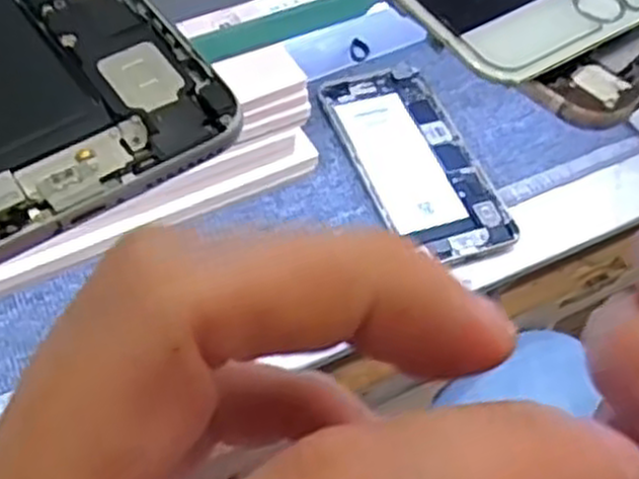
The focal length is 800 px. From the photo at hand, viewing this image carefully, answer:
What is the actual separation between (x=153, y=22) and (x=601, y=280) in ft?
1.62

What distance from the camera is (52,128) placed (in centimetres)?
15.7

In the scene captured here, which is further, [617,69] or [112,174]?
[617,69]

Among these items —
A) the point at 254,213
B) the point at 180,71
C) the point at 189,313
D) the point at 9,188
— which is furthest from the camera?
the point at 254,213

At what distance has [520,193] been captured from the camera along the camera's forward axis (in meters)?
0.52

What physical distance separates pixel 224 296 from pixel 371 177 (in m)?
0.43

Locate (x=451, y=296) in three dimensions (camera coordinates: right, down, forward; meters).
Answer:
(0.015, 0.006, 0.092)

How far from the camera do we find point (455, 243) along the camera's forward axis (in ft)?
1.60

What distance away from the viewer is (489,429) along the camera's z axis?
83mm

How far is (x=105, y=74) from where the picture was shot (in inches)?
6.51

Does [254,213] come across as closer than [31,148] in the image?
No

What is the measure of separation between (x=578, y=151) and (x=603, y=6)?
0.38 meters

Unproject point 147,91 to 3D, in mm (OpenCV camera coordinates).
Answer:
(-36, -31, 164)

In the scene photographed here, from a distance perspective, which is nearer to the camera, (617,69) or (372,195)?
(617,69)

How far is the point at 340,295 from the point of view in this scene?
0.285 feet

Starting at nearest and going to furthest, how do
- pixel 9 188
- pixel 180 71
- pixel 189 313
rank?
pixel 189 313 → pixel 9 188 → pixel 180 71

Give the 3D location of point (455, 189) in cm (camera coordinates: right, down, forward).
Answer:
(8.5, -3.1, 51.2)

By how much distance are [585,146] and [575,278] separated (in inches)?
3.93

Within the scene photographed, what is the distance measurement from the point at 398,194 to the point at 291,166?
71mm

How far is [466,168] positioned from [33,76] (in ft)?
1.27

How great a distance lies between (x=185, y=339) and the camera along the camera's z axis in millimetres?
80

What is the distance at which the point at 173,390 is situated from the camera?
3.19 inches

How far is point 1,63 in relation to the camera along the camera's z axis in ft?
0.54
